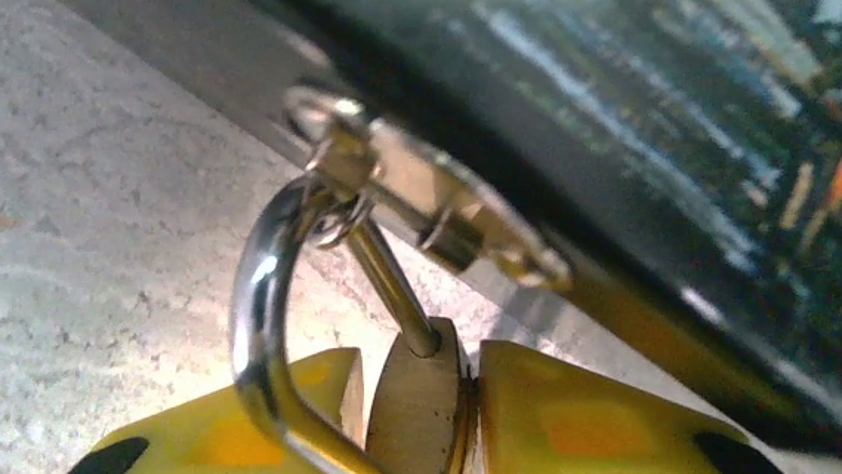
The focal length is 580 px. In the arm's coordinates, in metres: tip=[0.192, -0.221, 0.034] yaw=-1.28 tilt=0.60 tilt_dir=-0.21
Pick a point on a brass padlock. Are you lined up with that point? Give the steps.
Brass padlock: pixel (434, 388)
Where the gripper would land if lowered vertically: (415, 378)
Offset right in the image ≈ 0.002 m
Offset up in the image ≈ -0.002 m
Image right, in the arm's axes = (cos(yaw), sin(yaw)) = (cos(-1.28), sin(-1.28)) = (0.287, -0.958)
Image up, in the arm's axes = (-sin(yaw), cos(yaw)) = (0.958, 0.287)
Move = offset right · image right + offset up · image up = 0.002 · (0.287, -0.958) + (-0.002) · (0.958, 0.287) = (-0.001, -0.002) m
New position = tip + move = (0.192, -0.221) + (-0.001, -0.002) = (0.191, -0.223) m
Length of the move = √((-0.001)² + (-0.002)²) = 0.002 m
Lined up (within 0.02 m)? 0.002 < 0.02, so yes
